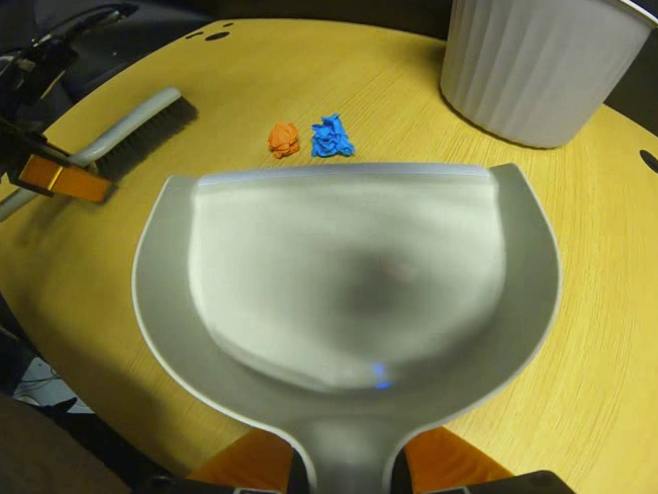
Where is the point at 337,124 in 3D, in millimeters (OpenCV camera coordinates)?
(6, -131, 285)

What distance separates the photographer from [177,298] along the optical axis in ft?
0.489

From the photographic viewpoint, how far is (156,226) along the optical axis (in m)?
0.148

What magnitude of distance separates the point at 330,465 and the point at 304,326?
8.0 centimetres

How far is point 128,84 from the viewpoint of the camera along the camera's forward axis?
18.70 inches

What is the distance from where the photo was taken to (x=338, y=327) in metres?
0.155

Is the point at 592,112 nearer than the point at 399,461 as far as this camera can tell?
No

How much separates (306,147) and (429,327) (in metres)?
0.244

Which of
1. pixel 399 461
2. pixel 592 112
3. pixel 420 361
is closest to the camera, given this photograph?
pixel 399 461

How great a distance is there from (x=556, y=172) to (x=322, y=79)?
1.065 ft

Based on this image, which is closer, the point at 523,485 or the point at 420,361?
the point at 523,485

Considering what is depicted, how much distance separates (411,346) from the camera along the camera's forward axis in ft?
0.484

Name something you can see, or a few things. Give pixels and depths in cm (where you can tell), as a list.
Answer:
- bin [534, 48]
- desktop [609, 321]: 19.7 cm
- dustpan [347, 270]: 16.6 cm

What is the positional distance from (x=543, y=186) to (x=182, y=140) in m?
0.409

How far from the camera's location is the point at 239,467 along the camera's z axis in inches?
3.27

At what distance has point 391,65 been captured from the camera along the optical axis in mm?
408

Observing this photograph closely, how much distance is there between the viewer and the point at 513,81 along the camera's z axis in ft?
0.775

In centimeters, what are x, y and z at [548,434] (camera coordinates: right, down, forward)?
(16.3, 15.7, 16.0)
